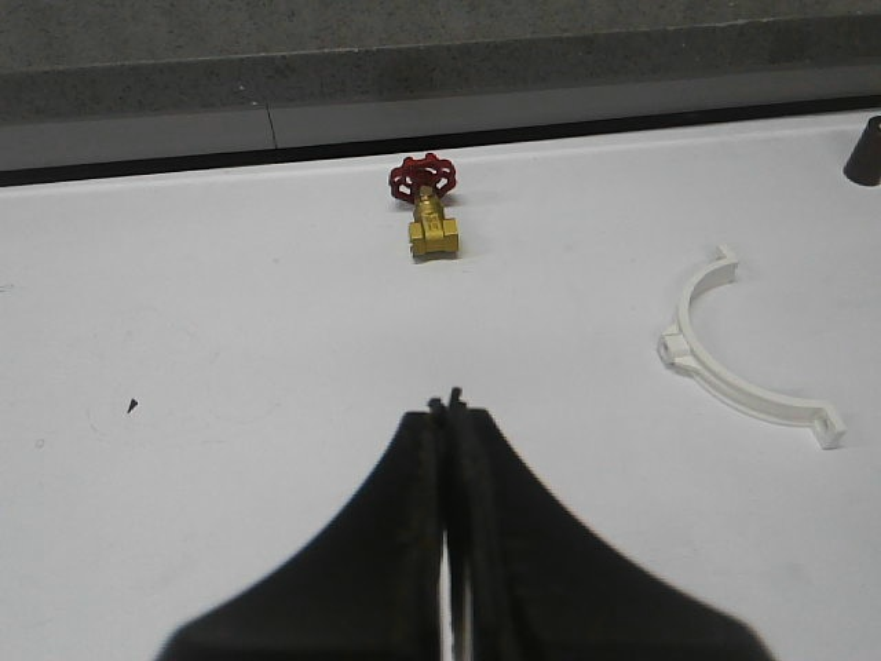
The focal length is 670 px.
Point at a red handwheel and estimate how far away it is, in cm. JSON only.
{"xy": [430, 171], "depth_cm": 50.1}
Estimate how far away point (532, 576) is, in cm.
6.9
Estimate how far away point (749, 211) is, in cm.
52.0
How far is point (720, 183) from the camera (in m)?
0.542
